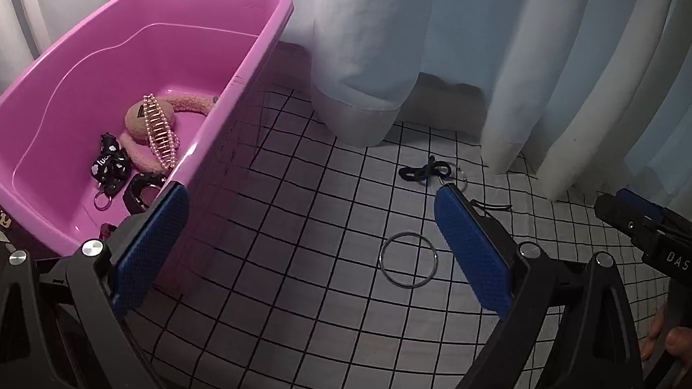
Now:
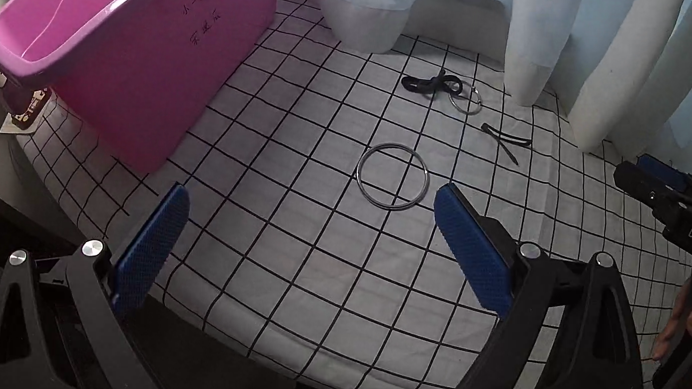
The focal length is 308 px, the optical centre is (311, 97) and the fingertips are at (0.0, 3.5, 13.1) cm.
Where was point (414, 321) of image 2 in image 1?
[448, 364]
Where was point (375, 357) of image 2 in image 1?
out of view
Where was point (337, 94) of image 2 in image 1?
[347, 194]
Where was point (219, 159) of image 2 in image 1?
[255, 271]
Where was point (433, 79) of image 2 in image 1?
[425, 166]
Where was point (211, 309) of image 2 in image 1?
out of view
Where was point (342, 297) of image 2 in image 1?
[393, 362]
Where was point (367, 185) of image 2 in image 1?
[390, 271]
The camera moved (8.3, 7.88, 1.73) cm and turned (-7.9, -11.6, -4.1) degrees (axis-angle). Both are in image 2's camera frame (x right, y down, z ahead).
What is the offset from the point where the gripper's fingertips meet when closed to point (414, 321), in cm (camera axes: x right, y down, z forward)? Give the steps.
In image 1: (448, 364)
Lens distortion: too large to triangulate
Estimated depth ≈ 19.5 cm
Right of the camera ≈ 8.5 cm
Down from the camera ≈ 18.6 cm
From the fingertips = (right, down, depth) - fingertips = (8.5, 18.6, 19.5) - (0.0, 3.5, 13.1) = (8.5, 15.1, 6.4) cm
Would closing now pinch that exact spot? no
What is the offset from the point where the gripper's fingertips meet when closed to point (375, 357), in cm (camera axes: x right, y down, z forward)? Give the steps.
In image 1: out of view, so can't triangulate
Estimated depth ≈ 17.6 cm
Right of the camera ≈ 5.1 cm
Down from the camera ≈ 20.9 cm
From the fingertips = (right, down, depth) - fingertips = (5.1, 20.9, 17.6) - (0.0, 3.5, 13.1) = (5.1, 17.4, 4.5) cm
Would closing now pinch that exact spot? no
